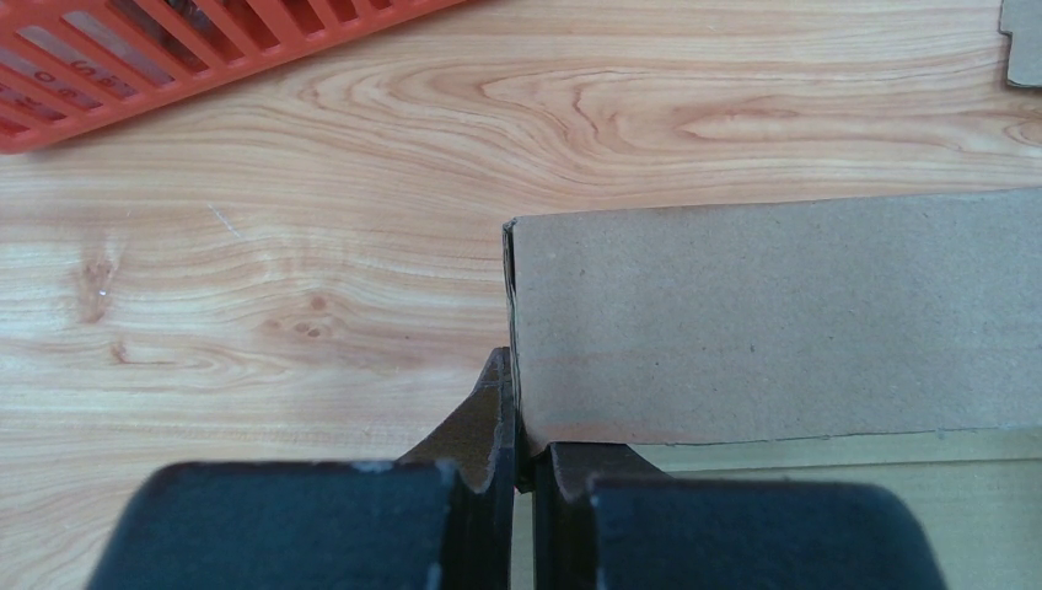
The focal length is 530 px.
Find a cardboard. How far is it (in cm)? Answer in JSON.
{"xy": [826, 318], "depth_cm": 9.4}
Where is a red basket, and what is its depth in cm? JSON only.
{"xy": [102, 58], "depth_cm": 18.0}
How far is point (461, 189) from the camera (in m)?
0.210
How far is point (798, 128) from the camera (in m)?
0.210
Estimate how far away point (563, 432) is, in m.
0.089
